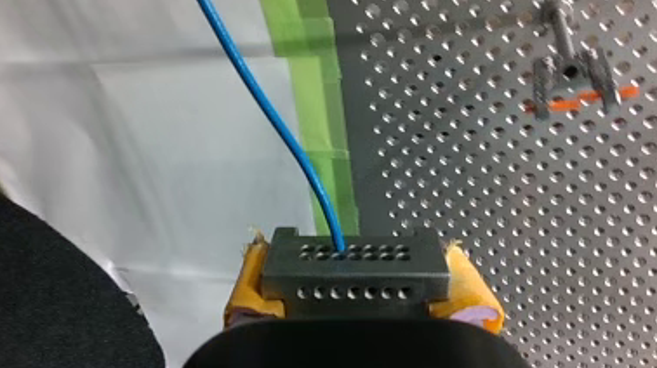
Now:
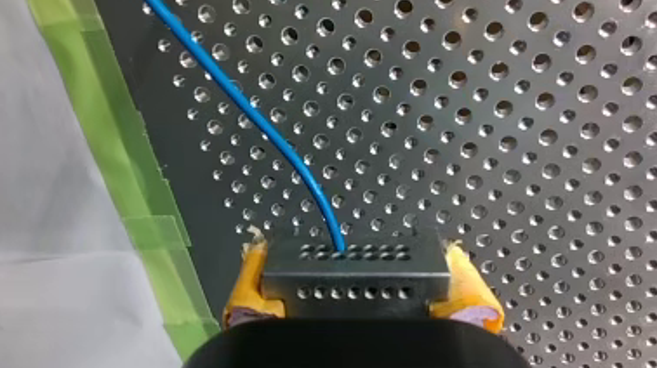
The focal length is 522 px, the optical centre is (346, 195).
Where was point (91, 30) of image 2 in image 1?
[339, 158]
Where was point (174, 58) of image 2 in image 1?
[391, 181]
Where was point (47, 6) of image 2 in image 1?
[313, 140]
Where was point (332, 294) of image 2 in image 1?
moved
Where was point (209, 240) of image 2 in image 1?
hidden
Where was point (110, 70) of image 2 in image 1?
[344, 181]
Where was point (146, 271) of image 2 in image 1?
hidden
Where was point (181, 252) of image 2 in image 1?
hidden
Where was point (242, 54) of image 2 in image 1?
[439, 185]
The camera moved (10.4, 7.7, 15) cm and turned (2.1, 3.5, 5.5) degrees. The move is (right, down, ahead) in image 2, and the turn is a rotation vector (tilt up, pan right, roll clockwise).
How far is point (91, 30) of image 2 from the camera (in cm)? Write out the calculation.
In image 1: (339, 158)
Lens distortion: small
Corrected for the turn = (339, 158) rotated by (-2.1, -3.5, -5.5) degrees = (305, 179)
Shift in x = 305 - 91 = 214 px
Pixels from centre = 305 - 346 = -41 px
Depth = (focal length * move right - pixels from centre * move ahead) / shift = (522 * 10.4 - (-41) * 15) / 214 = (5428.8 - (-615)) / 214 = 6043.8 / 214 = 28.2 cm
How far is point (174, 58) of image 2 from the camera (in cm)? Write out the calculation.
In image 1: (391, 181)
Lens distortion: small
Corrected for the turn = (391, 181) rotated by (-2.1, -3.5, -5.5) degrees = (358, 197)
Shift in x = 358 - 174 = 184 px
Pixels from centre = 358 - 346 = 12 px
Depth = (focal length * move right - pixels from centre * move ahead) / shift = (522 * 10.4 - 12 * 15) / 184 = (5428.8 - 180) / 184 = 5248.8 / 184 = 28.5 cm
